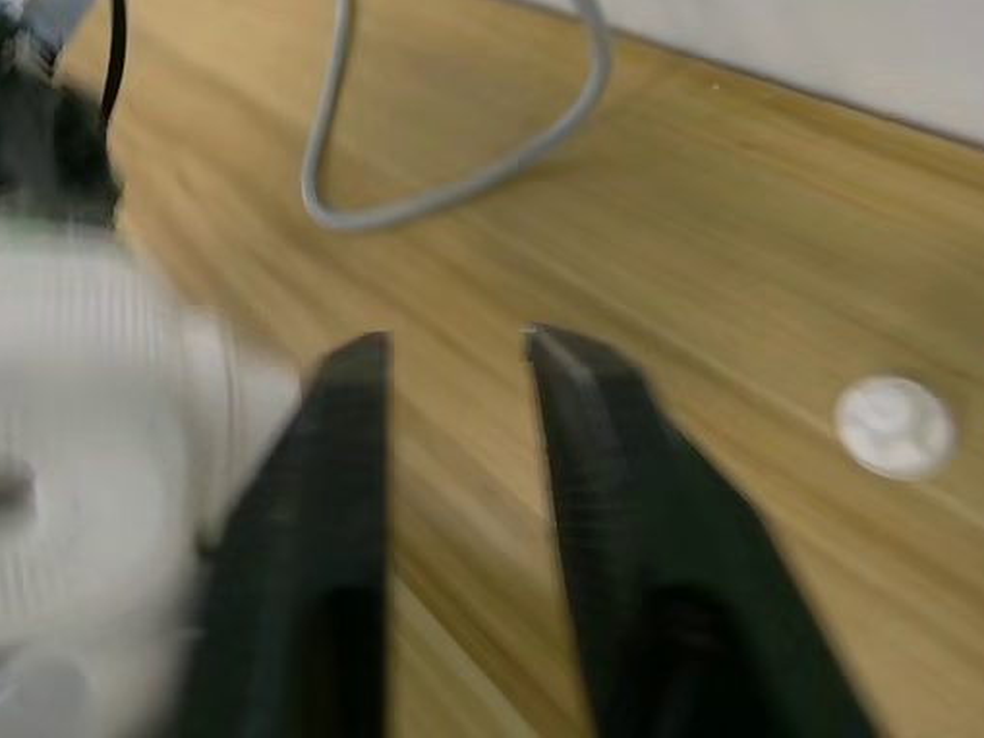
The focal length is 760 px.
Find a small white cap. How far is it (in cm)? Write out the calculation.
Location: (892, 424)
Opposite edges: (895, 375), (895, 478)
Size in the image = 478 − 375 = 103 px
True size ≈ 3.0 cm
Depth = focal length × true size ÷ size in the image = 760 × 3.0 ÷ 103 = 22.1 cm
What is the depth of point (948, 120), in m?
0.228
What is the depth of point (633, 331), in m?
0.285
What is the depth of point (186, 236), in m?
0.466
